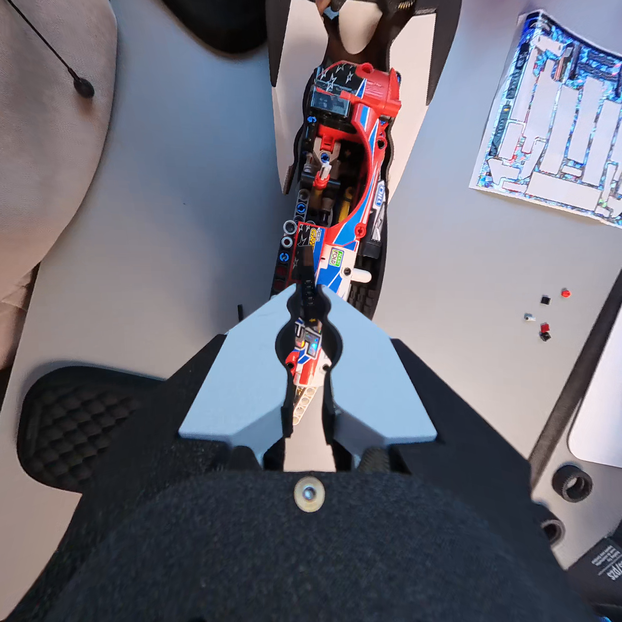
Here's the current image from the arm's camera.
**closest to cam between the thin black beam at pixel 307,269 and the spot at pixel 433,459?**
the spot at pixel 433,459

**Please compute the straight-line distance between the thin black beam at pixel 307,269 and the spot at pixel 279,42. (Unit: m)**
0.133 m

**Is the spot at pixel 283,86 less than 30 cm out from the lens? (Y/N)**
Y

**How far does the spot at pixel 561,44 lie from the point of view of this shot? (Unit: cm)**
25.7 cm

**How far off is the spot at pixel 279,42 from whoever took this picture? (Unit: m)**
0.150 m

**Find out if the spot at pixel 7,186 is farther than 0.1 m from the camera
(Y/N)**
Y

